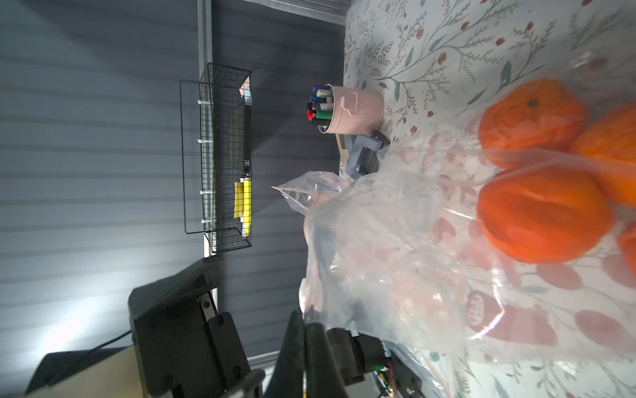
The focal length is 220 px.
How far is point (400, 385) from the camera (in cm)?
42.6
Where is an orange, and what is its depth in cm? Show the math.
Position in the image: (540, 116)
Opposite edges: (531, 147), (533, 80)
Size in the image = sqrt((533 - 531)^2 + (147 - 80)^2) = 67 px
Physical size ≈ 5.7 cm
Depth = focal length * physical size / size in the image = 220 * 5.7 / 67 = 18.7 cm
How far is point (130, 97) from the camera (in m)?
0.53
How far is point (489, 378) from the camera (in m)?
0.28
